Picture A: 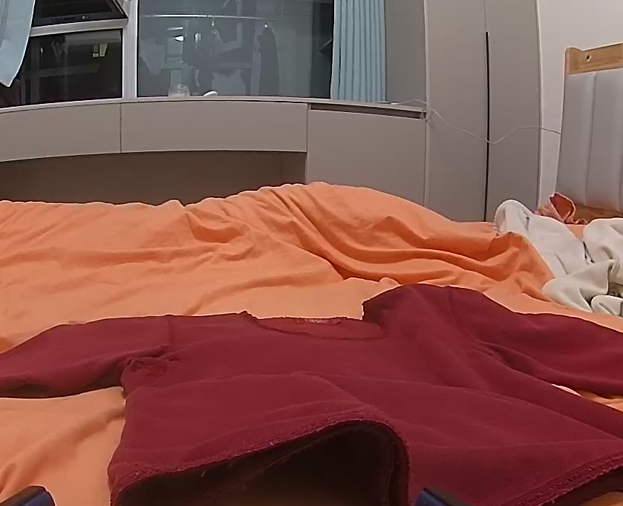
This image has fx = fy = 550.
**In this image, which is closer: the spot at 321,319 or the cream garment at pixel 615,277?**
spot at 321,319

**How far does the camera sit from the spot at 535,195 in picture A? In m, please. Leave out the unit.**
2.24

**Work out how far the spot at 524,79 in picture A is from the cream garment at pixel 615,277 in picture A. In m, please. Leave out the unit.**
1.61

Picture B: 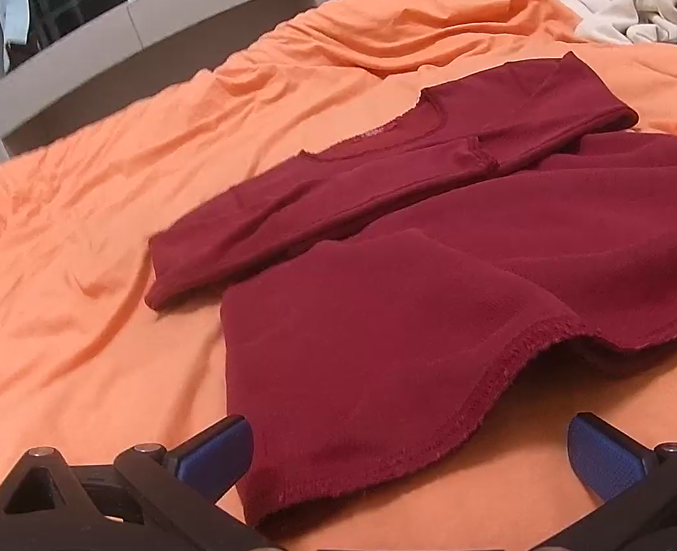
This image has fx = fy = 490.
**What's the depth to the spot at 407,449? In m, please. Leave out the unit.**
0.14

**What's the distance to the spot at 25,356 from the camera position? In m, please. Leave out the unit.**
0.46

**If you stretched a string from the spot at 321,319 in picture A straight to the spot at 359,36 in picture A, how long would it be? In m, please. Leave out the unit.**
2.08

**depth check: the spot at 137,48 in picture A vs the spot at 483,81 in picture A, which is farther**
spot at 137,48 in picture A

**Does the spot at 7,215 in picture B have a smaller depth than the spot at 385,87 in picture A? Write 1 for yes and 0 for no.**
1

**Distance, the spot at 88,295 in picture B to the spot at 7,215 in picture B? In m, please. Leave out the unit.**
0.78

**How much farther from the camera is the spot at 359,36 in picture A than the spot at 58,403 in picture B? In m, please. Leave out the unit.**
2.19

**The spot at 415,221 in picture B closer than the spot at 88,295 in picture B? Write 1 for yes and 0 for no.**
1

